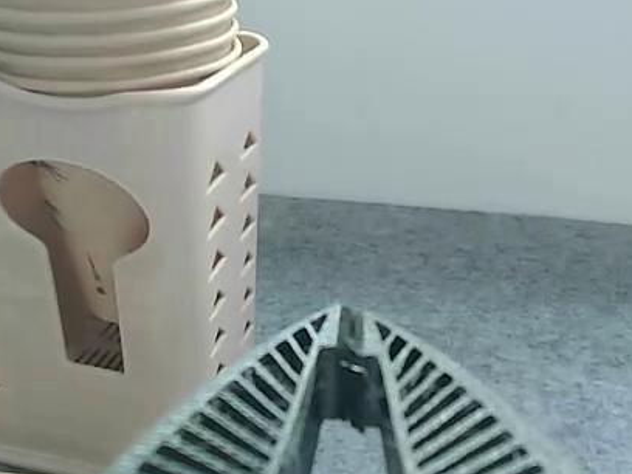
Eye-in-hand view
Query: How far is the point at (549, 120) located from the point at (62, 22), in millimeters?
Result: 340 millimeters
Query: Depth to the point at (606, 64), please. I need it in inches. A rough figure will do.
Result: 17 inches
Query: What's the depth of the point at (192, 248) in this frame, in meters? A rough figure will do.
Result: 0.22 meters
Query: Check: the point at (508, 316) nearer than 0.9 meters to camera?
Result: yep
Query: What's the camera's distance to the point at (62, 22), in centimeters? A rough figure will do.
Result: 19 centimeters
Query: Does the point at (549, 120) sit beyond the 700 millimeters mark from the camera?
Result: nope
